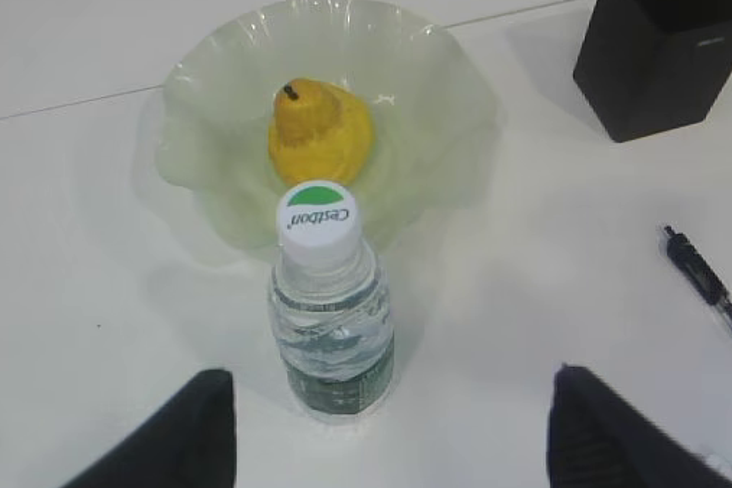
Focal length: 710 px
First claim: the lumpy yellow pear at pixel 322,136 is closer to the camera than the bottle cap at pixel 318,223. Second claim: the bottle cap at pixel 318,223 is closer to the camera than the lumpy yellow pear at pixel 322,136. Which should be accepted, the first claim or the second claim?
the second claim

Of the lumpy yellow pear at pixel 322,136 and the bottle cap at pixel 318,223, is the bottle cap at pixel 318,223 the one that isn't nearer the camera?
no

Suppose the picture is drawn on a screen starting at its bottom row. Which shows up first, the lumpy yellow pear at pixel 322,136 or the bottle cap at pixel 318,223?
the bottle cap

